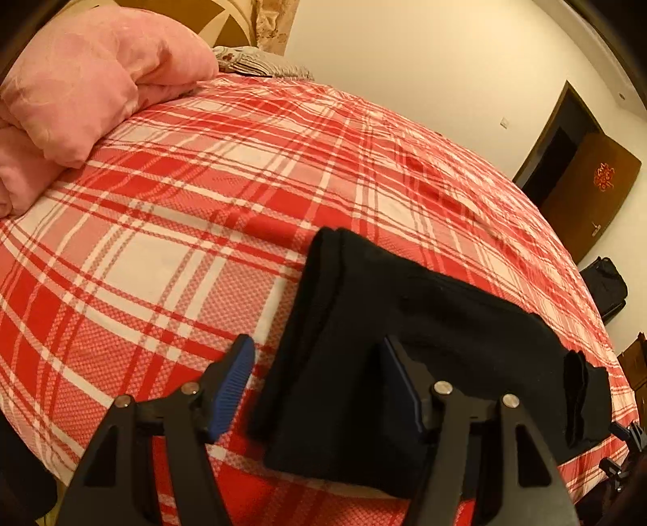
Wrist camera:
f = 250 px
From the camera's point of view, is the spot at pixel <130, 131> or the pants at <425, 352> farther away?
spot at pixel <130, 131>
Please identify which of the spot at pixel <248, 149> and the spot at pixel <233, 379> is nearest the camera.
spot at pixel <233, 379>
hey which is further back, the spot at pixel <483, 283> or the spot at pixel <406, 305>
spot at pixel <483, 283>
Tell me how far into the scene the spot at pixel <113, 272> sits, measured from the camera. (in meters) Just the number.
0.114
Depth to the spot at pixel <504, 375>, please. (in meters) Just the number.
0.131
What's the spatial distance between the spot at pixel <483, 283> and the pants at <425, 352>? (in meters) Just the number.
0.142
